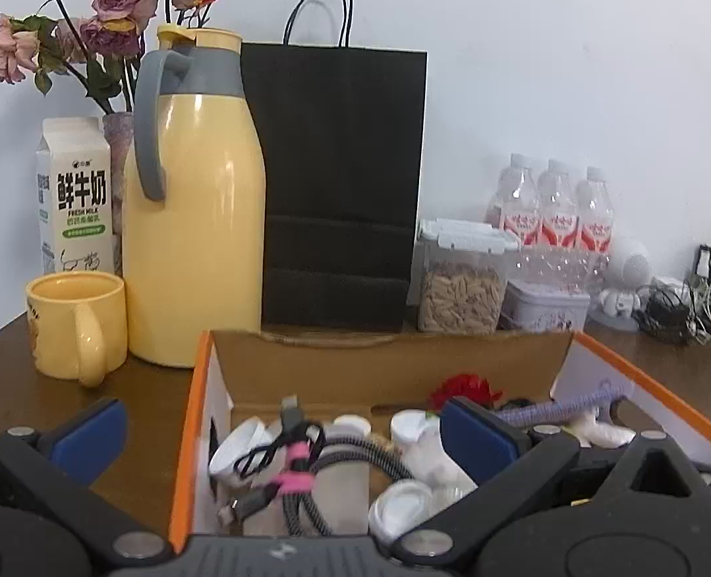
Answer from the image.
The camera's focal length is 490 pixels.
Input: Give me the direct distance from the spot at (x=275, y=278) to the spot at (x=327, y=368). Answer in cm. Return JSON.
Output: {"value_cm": 21.6}
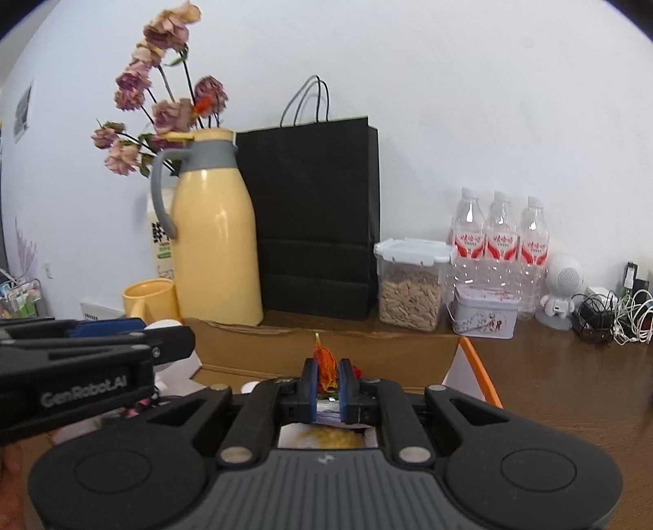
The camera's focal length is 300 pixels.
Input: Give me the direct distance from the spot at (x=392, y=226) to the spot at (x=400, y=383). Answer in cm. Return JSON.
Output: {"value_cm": 33.1}
